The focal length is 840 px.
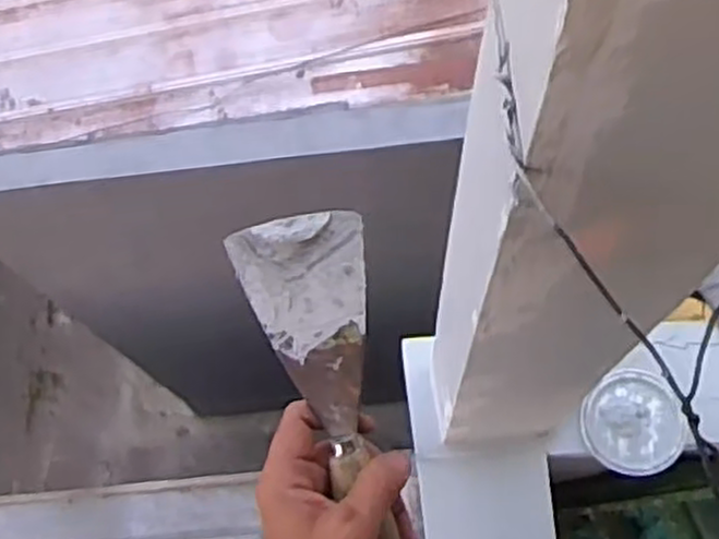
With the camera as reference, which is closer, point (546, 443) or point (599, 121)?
point (599, 121)

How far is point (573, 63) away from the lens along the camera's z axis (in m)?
0.405

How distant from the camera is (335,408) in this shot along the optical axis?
1.414 feet

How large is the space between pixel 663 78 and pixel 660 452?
1120 mm

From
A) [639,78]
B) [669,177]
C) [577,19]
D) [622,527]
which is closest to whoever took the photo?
[577,19]

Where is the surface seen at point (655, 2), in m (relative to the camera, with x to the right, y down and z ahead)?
(0.127, -0.114, 0.364)

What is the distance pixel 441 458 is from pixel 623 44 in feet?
3.746

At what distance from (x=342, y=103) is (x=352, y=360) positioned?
2.593 m

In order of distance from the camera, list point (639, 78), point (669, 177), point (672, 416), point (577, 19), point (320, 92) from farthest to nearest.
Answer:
point (320, 92)
point (672, 416)
point (669, 177)
point (639, 78)
point (577, 19)

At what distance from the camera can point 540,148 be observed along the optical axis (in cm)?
47.9

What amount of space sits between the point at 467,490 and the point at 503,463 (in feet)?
0.266

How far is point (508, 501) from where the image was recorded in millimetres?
1435

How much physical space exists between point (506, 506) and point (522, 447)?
0.367 feet

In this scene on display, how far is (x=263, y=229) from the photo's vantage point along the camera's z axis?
418mm

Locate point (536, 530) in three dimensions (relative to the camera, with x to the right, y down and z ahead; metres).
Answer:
(0.307, 0.453, 1.419)

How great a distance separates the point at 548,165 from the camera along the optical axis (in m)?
0.493

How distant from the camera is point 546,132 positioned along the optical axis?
0.460m

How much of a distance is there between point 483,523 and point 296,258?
1.146m

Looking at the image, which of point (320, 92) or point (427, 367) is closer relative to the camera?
point (427, 367)

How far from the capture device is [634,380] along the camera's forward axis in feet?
4.755

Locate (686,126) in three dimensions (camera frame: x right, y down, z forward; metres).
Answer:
(0.187, -0.082, 0.478)

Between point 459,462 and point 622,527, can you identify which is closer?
point 459,462

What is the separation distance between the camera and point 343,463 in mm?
428
